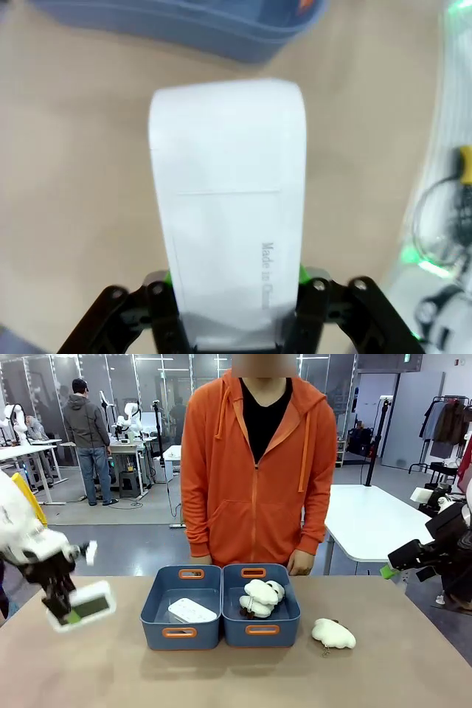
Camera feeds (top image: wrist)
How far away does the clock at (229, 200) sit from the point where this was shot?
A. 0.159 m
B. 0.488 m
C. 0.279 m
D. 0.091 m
D
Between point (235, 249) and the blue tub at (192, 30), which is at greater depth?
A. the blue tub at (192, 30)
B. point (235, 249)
A
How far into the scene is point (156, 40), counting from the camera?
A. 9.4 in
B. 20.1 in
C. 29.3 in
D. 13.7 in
A
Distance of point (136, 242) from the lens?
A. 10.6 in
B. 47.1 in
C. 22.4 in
A
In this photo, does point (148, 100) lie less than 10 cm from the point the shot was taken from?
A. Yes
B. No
B
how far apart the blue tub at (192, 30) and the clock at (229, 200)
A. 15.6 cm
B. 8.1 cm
A
